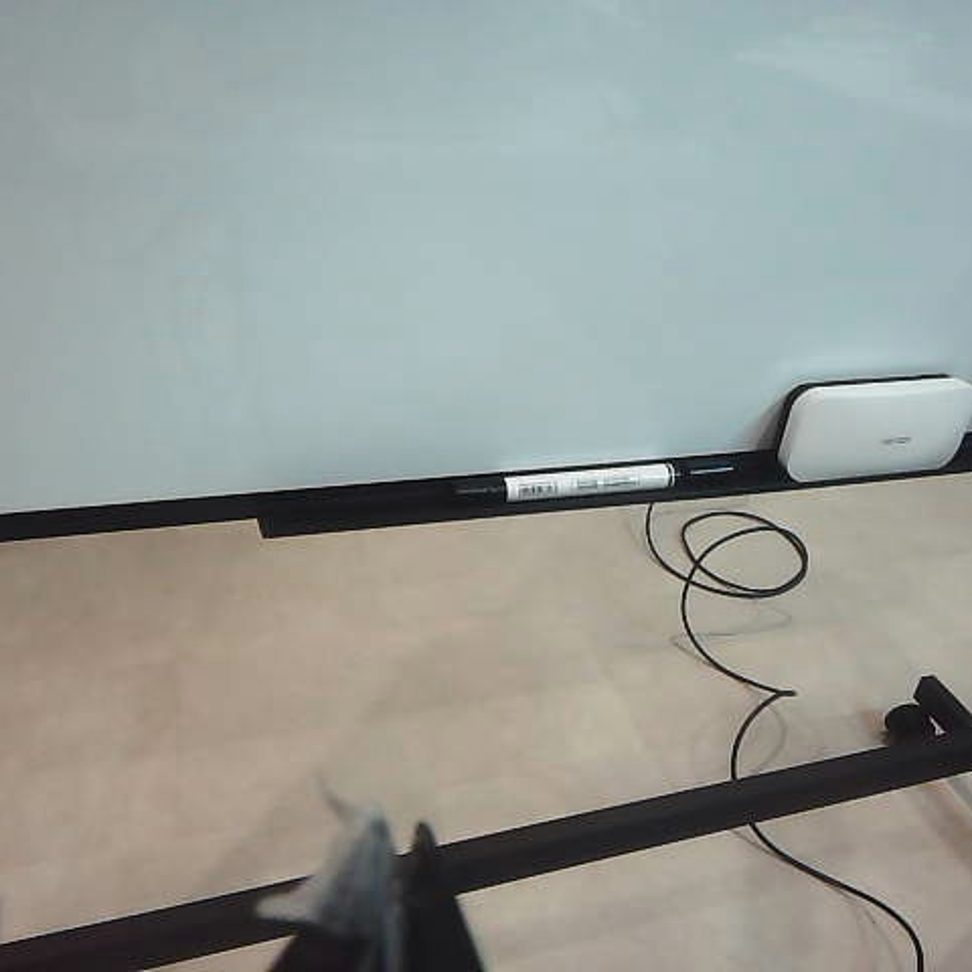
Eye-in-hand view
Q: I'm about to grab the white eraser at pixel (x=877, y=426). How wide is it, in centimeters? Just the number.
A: 6.3
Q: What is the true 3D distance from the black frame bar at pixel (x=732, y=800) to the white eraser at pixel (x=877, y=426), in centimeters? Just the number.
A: 38.6
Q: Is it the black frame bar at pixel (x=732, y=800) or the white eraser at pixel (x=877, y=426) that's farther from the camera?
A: black frame bar
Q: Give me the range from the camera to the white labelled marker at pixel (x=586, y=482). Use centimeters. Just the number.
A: 54.0
